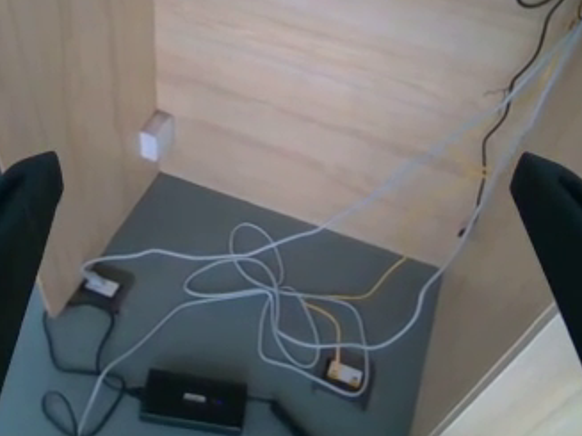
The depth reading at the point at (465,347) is 103 centimetres.
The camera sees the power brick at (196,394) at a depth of 115 centimetres.
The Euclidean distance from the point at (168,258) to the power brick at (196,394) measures 35 centimetres.
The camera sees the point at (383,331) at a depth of 131 centimetres.
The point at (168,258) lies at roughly 138 centimetres from the camera.
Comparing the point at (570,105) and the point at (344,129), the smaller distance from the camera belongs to the point at (570,105).
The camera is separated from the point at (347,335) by 130 centimetres.
